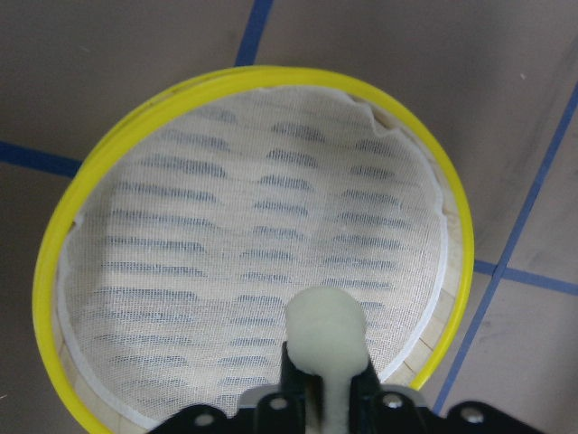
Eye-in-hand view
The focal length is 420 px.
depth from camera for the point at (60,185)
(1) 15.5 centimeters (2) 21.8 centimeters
(2)
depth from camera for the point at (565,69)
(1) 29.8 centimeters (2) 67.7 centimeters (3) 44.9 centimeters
(1)
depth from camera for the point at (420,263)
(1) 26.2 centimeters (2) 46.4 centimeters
(1)
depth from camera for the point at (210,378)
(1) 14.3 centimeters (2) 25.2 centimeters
(2)
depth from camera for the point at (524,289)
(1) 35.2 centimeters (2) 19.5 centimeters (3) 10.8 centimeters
(1)
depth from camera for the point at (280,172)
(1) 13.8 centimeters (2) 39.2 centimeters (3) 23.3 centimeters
(3)
